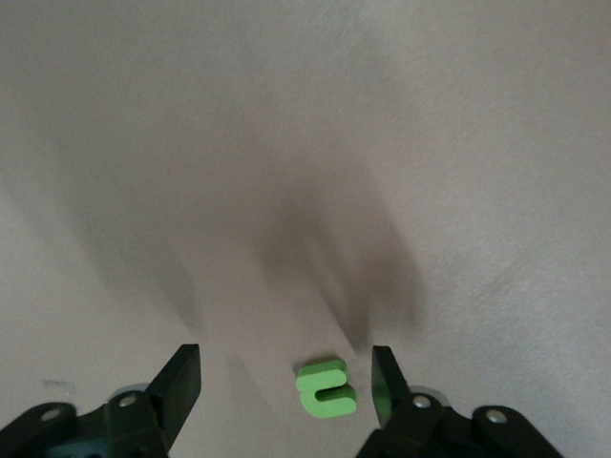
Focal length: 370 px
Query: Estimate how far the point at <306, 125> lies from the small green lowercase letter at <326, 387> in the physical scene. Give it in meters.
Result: Somewhere around 0.120m.
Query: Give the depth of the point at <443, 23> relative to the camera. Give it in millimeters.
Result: The camera is 136mm from the point at <443, 23>.
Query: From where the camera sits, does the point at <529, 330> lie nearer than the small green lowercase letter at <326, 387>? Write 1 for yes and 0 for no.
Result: 1
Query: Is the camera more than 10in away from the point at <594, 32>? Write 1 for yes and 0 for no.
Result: 0
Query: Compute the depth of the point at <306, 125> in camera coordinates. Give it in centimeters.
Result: Looks like 15.2cm.
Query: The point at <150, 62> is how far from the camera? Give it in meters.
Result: Maybe 0.158m.
